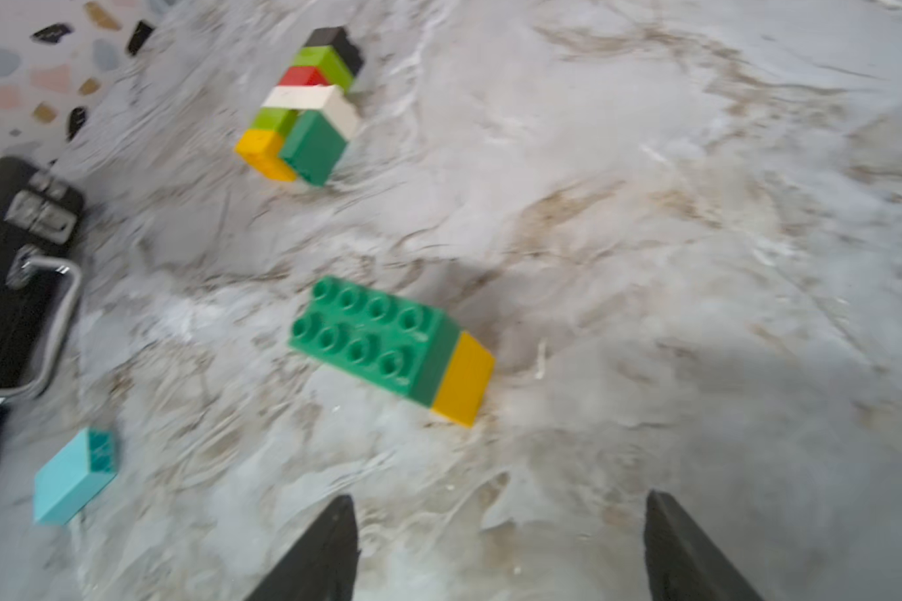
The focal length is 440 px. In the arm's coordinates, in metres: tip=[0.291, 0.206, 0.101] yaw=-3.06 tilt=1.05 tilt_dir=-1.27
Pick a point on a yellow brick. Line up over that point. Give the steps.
Yellow brick: pixel (457, 401)
Going straight down, the gripper lands at: (587, 535)
Error right in the image: about -0.046 m
Error up in the image: about 0.044 m
Image right, in the arm's axes = (cos(yaw), sin(yaw)) = (cos(-3.06), sin(-3.06)) = (-0.997, -0.082)
Image up, in the arm's axes = (-sin(yaw), cos(yaw)) = (0.082, -0.997)
Move = error right * image right + error up * image up = -0.046 * (-0.997, -0.082) + 0.044 * (0.082, -0.997) = (0.049, -0.040) m
Goal = tip + move = (0.291, 0.206) + (0.049, -0.040) = (0.340, 0.166) m
Length of the move = sqrt(0.049^2 + (-0.040)^2) = 0.063 m
Lined up before moving (within 0.02 m)? 0.063 >= 0.02, so no
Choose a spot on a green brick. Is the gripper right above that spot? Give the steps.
Green brick: pixel (378, 335)
Going straight down, the gripper lands at: (587, 535)
Error right in the image: about -0.061 m
Error up in the image: about 0.058 m
Image right, in the arm's axes = (cos(yaw), sin(yaw)) = (cos(-3.06), sin(-3.06)) = (-0.997, -0.082)
Image up, in the arm's axes = (-sin(yaw), cos(yaw)) = (0.082, -0.997)
Move = error right * image right + error up * image up = -0.061 * (-0.997, -0.082) + 0.058 * (0.082, -0.997) = (0.066, -0.053) m
Goal = tip + move = (0.291, 0.206) + (0.066, -0.053) = (0.357, 0.153) m
Length of the move = sqrt(0.066^2 + (-0.053)^2) = 0.085 m
Lined up (within 0.02 m)? 0.085 >= 0.02, so no
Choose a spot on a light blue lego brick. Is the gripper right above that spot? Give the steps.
Light blue lego brick: pixel (72, 477)
Going straight down, the gripper lands at: (587, 535)
Error right in the image: about -0.288 m
Error up in the image: about 0.025 m
Image right, in the arm's axes = (cos(yaw), sin(yaw)) = (cos(-3.06), sin(-3.06)) = (-0.997, -0.082)
Image up, in the arm's axes = (-sin(yaw), cos(yaw)) = (0.082, -0.997)
Move = error right * image right + error up * image up = -0.288 * (-0.997, -0.082) + 0.025 * (0.082, -0.997) = (0.289, -0.001) m
Goal = tip + move = (0.291, 0.206) + (0.289, -0.001) = (0.580, 0.205) m
Length of the move = sqrt(0.289^2 + (-0.001)^2) = 0.289 m
Lined up (within 0.02 m)? 0.289 >= 0.02, so no
